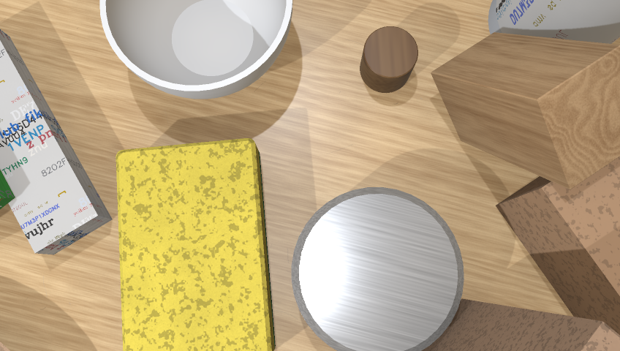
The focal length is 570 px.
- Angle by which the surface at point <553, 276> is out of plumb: 0°
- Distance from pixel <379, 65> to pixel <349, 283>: 12 cm
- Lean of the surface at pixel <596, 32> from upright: 0°
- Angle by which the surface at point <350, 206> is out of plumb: 90°
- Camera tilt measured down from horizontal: 80°
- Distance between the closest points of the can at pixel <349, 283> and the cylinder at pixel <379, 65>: 6 cm
